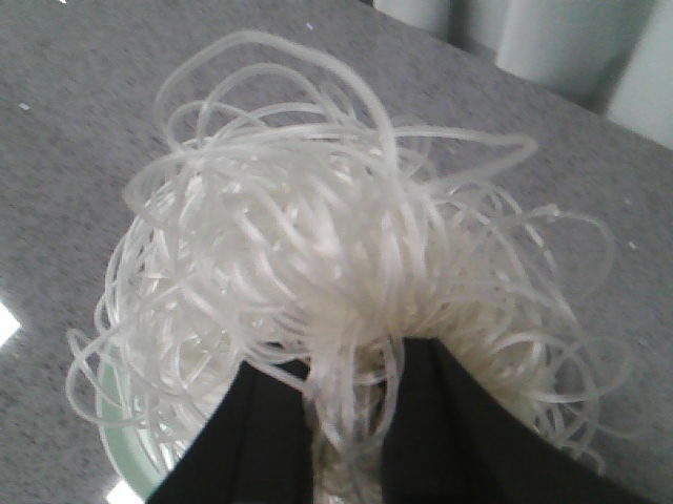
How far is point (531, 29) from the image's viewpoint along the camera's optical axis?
43.5cm

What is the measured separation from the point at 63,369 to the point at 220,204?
30.2cm

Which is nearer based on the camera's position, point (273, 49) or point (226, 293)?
point (226, 293)

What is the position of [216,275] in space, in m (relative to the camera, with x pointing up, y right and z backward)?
(-0.009, -0.028, -0.125)

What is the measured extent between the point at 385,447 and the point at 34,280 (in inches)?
15.59

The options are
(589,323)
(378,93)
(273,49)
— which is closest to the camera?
(589,323)

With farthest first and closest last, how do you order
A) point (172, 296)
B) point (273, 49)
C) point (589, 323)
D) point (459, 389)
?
1. point (273, 49)
2. point (589, 323)
3. point (172, 296)
4. point (459, 389)

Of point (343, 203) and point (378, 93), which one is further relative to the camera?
point (378, 93)

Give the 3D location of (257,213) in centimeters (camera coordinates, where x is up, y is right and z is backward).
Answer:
(0.6, -1.8, -12.3)

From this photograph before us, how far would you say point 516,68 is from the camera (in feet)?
1.537

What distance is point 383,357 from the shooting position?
103 mm

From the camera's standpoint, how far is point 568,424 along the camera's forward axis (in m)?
0.320

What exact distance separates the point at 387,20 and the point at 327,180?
1.472ft

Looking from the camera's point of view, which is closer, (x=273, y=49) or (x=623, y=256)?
(x=623, y=256)

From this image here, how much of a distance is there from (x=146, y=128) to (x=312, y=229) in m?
0.406

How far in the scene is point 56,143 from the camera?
47.2 centimetres

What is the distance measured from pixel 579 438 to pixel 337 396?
0.929 ft

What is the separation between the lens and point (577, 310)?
35.7 centimetres

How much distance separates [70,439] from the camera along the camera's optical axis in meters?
0.339

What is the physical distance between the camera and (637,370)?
33.4 cm

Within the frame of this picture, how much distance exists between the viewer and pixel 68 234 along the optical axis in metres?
0.421

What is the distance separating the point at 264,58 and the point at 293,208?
1.402 feet

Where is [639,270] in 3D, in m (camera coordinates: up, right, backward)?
(-0.021, 0.215, -0.367)
